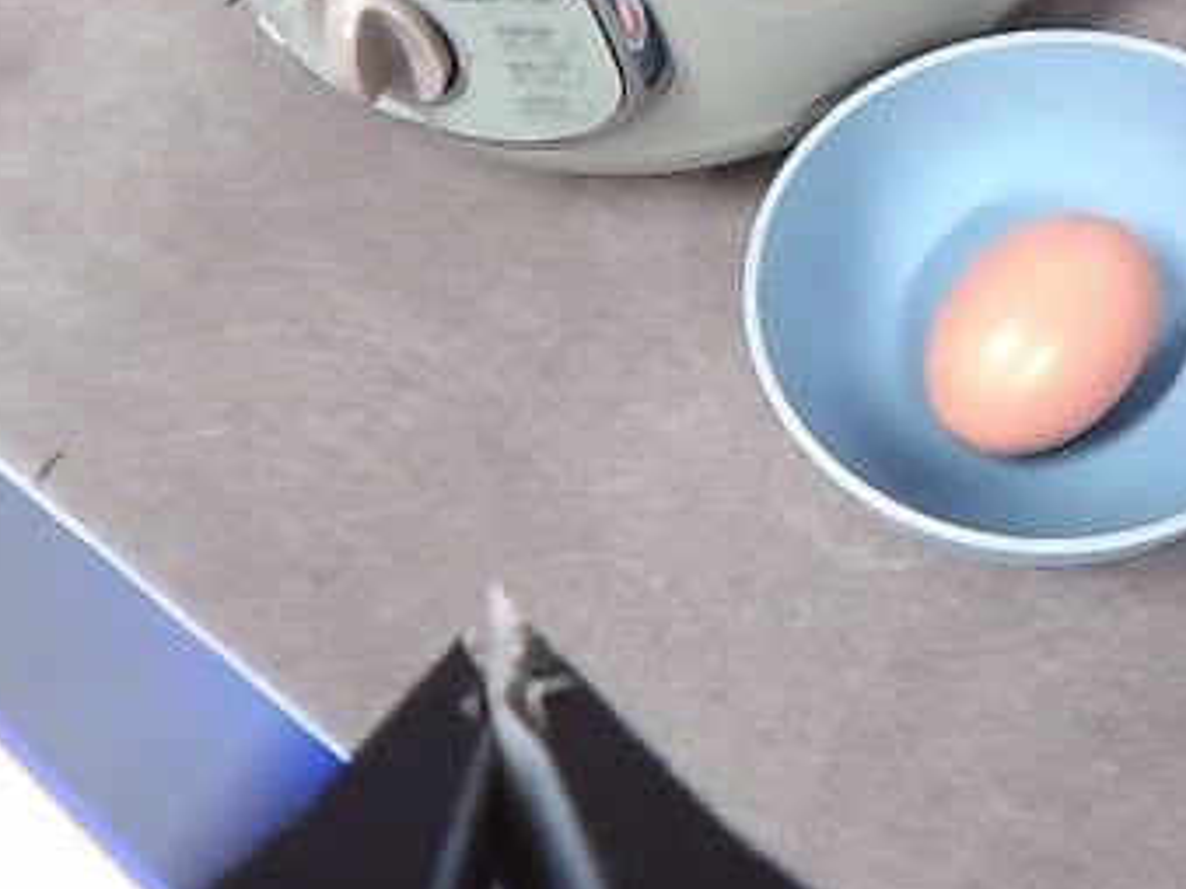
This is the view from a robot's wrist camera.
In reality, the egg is 0.058 m wide.
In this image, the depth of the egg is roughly 0.339 m.
